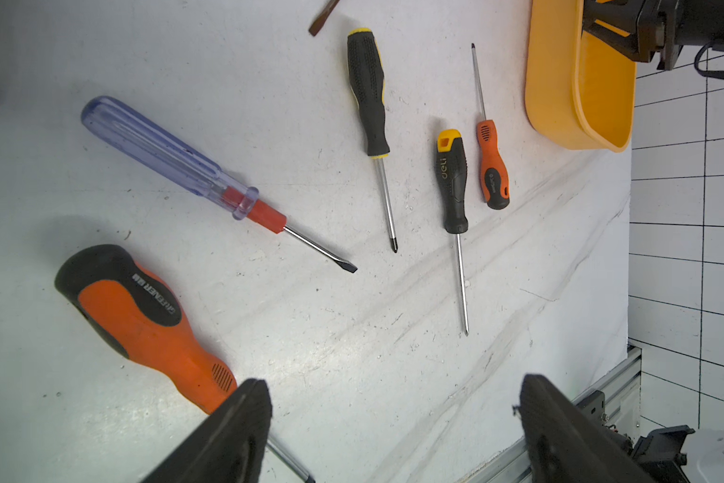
[INFO] fingertips to the orange screwdriver at (122,298): 12.3 centimetres
[INFO] the slim orange-and-black screwdriver at (495,177) offset from the jaw tips along pointing direction: 23.0 centimetres
[INFO] TCP lateral offset to the slim orange-and-black screwdriver at (495,177): right 11.0 centimetres
